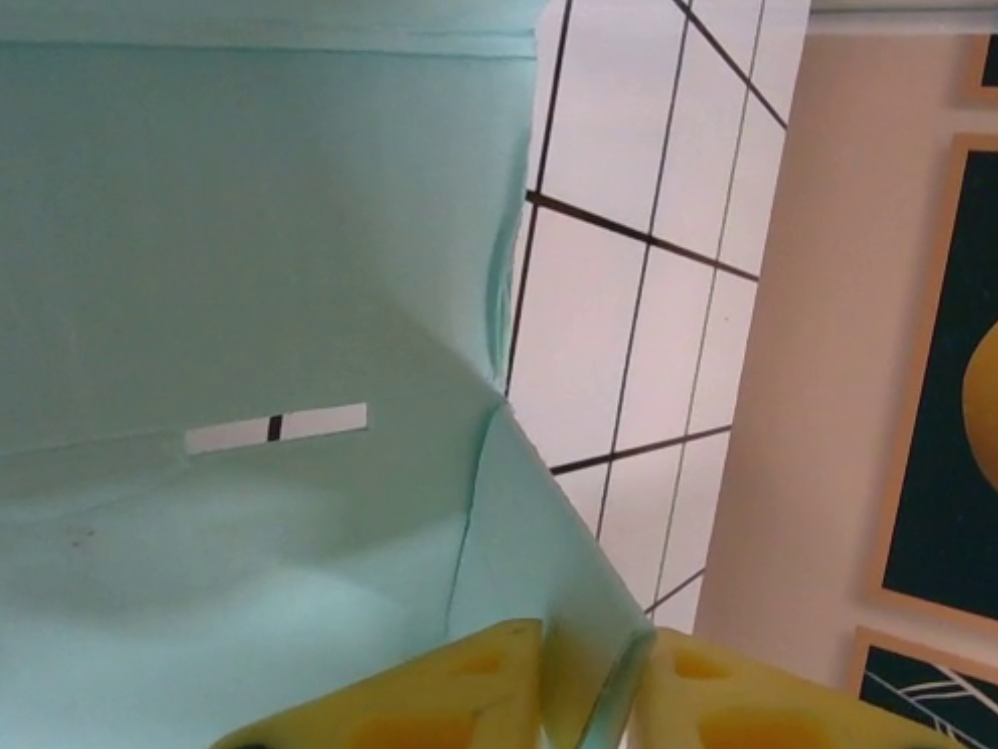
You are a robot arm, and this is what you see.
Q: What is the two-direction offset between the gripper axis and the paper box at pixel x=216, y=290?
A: 0.073m left, 0.017m up
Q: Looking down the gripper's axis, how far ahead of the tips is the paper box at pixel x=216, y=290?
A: 0.079m
